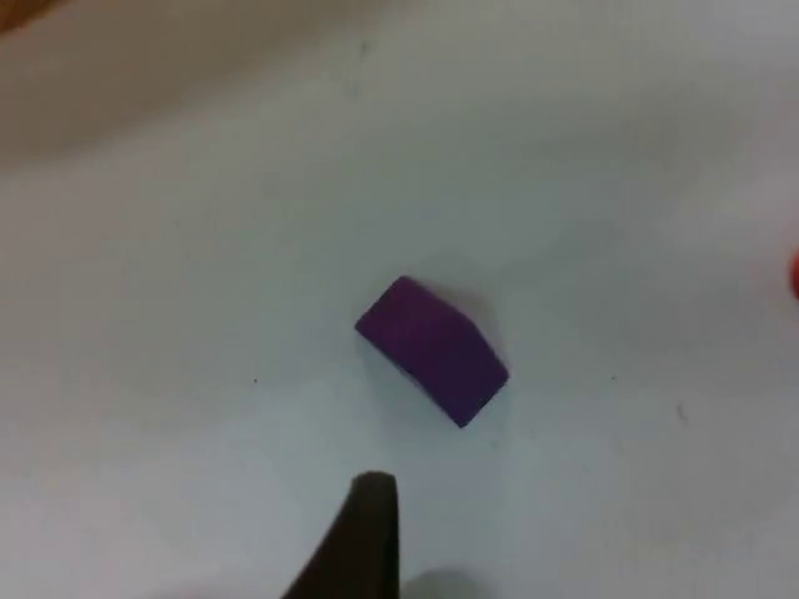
the purple block at <433, 352> end-to-end length:
6.0 cm
camera-to-purple block at <433, 352> distance:
28.7 cm
the purple block at <433, 352> width across:
3.1 cm
